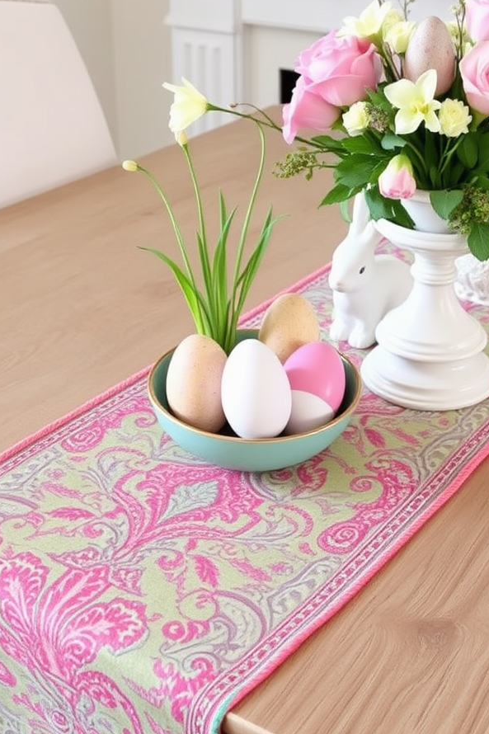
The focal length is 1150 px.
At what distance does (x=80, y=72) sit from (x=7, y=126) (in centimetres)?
19

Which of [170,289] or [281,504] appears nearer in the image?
[281,504]

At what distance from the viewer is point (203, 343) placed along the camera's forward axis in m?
0.93

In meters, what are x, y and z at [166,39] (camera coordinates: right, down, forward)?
(-0.21, -0.87, 3.04)

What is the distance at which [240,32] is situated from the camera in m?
2.75

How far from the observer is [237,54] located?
278 cm

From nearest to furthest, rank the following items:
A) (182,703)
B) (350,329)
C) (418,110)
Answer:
(182,703) → (418,110) → (350,329)

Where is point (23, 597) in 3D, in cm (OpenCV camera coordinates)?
(-15, 16, 81)

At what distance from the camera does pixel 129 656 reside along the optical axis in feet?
2.45

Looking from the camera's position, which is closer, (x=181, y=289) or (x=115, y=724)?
(x=115, y=724)

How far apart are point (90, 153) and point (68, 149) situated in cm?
5

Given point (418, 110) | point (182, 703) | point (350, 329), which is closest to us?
point (182, 703)

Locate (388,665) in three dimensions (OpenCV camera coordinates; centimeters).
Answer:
(9, 19, 74)

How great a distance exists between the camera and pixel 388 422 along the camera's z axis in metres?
1.01

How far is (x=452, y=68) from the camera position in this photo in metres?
0.91

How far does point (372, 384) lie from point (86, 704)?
410 millimetres

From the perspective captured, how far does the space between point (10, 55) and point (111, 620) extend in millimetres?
1086

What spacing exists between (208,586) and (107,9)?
2.58m

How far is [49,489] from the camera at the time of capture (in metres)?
0.92

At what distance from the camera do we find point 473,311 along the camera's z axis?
47.5 inches

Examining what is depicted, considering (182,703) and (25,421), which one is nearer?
(182,703)

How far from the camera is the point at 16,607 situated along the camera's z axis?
0.80m

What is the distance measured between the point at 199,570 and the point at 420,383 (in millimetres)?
310
